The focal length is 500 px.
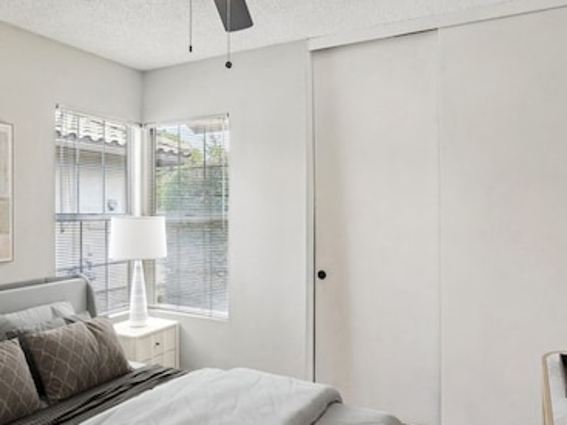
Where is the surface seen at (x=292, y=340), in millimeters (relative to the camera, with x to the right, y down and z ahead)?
(56, 902, 3560)

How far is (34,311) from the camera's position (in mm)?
2775

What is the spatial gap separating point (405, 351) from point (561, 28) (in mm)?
2081

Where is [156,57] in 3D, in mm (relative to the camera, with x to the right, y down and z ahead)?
(-986, -1198, 3725)

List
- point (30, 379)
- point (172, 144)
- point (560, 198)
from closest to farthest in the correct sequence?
point (30, 379) < point (560, 198) < point (172, 144)

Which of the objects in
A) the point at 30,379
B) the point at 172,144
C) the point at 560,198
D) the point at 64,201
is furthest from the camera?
the point at 172,144

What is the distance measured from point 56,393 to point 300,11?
245 centimetres

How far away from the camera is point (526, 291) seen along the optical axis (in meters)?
2.88

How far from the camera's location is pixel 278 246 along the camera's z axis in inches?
141

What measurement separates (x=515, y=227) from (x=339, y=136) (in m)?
1.22

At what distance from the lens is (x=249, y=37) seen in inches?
132

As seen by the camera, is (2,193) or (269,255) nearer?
(2,193)

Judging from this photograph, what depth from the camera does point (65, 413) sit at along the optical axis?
2.17m

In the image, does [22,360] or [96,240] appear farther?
[96,240]

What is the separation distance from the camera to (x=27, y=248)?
121 inches

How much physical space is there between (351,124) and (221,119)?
1053 mm

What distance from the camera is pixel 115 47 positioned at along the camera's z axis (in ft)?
11.3

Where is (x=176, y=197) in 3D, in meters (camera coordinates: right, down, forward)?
(-0.89, -0.13, 4.03)

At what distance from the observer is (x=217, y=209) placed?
152 inches

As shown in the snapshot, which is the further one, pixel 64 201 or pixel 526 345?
pixel 64 201

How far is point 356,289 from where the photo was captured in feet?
11.1

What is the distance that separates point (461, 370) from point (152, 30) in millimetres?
2823

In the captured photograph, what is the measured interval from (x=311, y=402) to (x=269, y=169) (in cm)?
185
